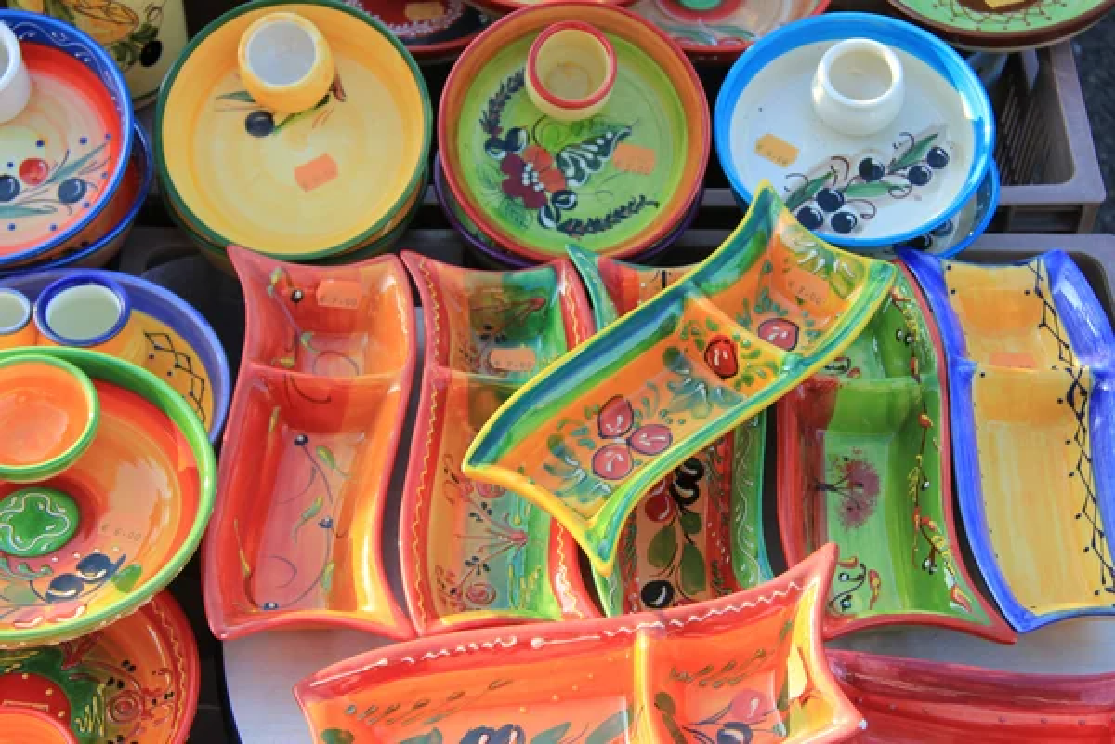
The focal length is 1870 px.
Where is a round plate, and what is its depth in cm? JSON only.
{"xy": [857, 166], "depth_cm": 112.5}
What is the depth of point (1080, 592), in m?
0.99
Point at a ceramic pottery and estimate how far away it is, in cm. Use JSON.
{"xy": [677, 374], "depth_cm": 100.7}
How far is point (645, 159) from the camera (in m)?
1.13
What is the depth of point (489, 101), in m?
1.14
